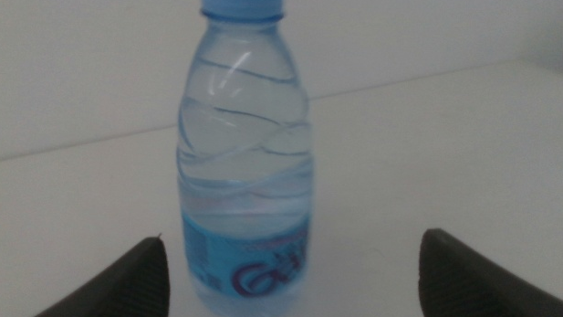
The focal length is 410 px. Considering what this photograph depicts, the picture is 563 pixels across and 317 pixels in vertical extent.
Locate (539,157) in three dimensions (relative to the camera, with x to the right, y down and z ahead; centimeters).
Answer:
(22.9, -0.1, 36.6)

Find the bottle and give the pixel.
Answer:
(245,158)

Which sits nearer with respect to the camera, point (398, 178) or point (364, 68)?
point (398, 178)

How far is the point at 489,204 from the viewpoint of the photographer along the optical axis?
307 mm

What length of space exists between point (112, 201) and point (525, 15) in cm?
57.4

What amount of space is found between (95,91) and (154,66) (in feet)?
0.172

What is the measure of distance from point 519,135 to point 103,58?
38.1 cm

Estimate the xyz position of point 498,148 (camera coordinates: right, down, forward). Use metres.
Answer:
(0.197, -0.009, 0.375)

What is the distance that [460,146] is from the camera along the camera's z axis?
14.78 inches

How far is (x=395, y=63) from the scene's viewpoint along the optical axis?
492 millimetres

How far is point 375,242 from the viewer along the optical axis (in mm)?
267

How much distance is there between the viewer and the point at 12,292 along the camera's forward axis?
0.225 m

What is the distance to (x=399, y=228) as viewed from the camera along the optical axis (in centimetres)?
27.9

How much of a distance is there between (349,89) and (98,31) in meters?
0.270

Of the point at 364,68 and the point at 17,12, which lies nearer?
the point at 17,12

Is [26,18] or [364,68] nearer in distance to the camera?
[26,18]

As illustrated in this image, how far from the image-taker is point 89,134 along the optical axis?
0.359 m

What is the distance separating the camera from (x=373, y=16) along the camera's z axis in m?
0.440
